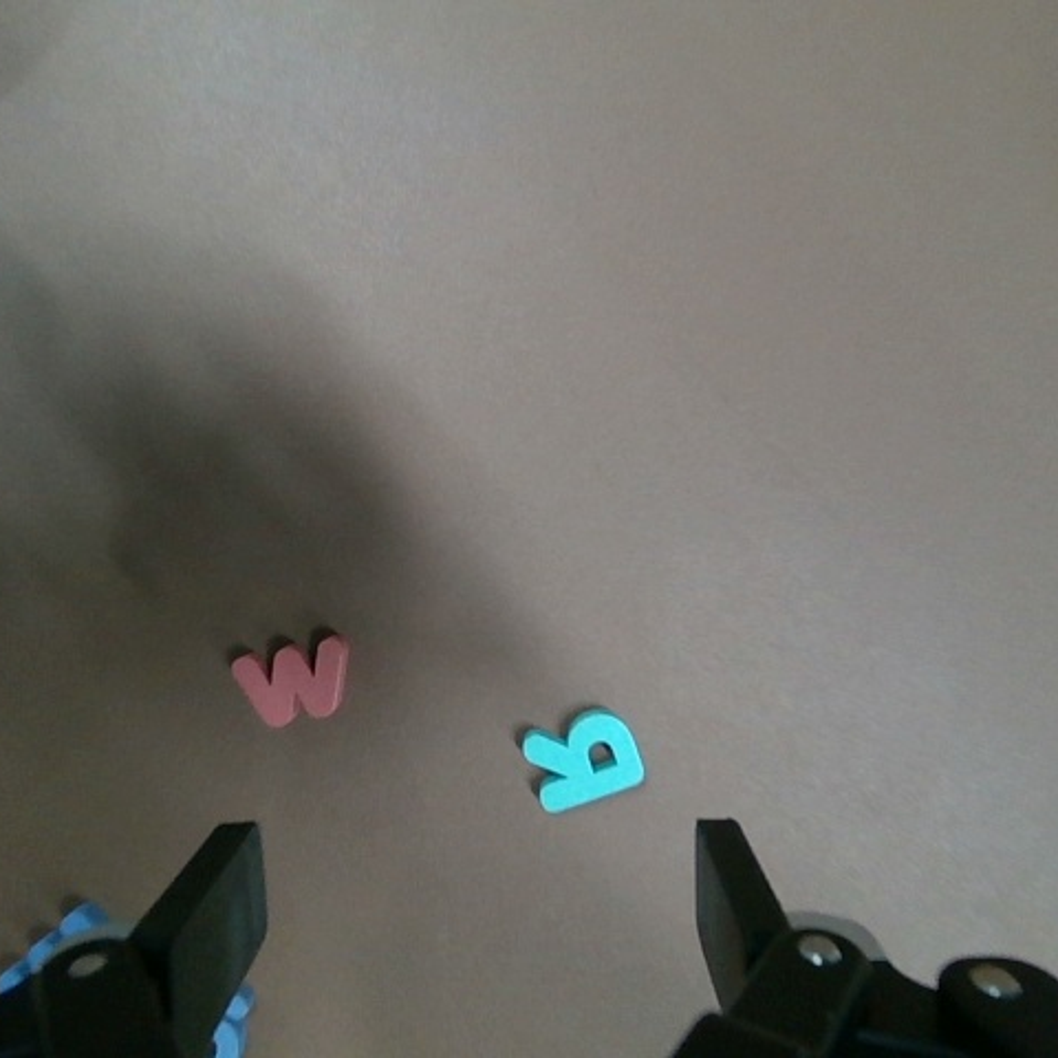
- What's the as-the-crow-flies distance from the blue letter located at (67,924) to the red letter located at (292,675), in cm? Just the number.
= 10.6
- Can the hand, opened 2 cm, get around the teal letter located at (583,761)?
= no
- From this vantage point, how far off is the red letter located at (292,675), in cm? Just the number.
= 27.1
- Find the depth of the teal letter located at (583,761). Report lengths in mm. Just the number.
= 270
